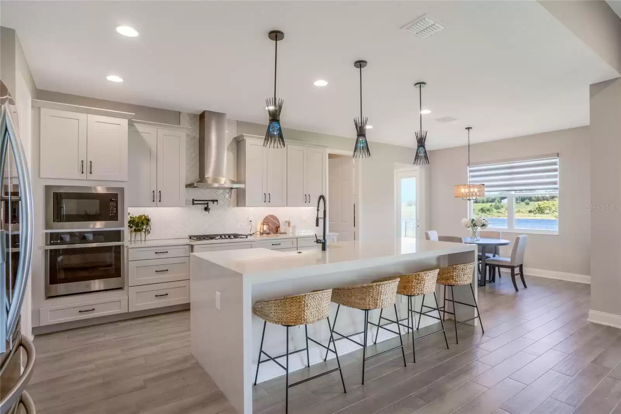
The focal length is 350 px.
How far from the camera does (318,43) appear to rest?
2871 millimetres

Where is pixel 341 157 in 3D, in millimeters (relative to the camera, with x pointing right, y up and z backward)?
(633, 1024, -7172)

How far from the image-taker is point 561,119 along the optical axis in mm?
5406

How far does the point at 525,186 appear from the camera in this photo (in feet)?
21.9

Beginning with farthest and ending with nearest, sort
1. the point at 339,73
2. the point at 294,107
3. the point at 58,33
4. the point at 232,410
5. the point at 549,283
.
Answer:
the point at 549,283
the point at 294,107
the point at 339,73
the point at 58,33
the point at 232,410

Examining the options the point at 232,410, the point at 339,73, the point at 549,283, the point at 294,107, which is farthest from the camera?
the point at 549,283

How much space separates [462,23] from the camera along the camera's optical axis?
2572 millimetres

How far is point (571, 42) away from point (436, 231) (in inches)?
187

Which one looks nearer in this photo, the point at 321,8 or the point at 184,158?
the point at 321,8

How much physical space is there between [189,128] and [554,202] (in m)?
6.39

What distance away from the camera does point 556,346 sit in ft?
10.7

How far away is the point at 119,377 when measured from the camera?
2.71 metres

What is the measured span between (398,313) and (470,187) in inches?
132

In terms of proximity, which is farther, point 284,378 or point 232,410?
point 284,378

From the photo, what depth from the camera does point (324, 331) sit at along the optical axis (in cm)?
310

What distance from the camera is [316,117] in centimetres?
528

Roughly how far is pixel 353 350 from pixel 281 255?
1146mm

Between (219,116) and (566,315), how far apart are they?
509 centimetres

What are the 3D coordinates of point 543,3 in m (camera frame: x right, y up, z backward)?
(1.60, 1.40, -2.39)

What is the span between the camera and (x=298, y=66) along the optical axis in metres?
3.33

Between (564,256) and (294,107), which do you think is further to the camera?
(564,256)

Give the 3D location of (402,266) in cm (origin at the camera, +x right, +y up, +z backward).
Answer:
(94, -61, -356)

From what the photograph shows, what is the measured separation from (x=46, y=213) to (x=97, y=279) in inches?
33.9
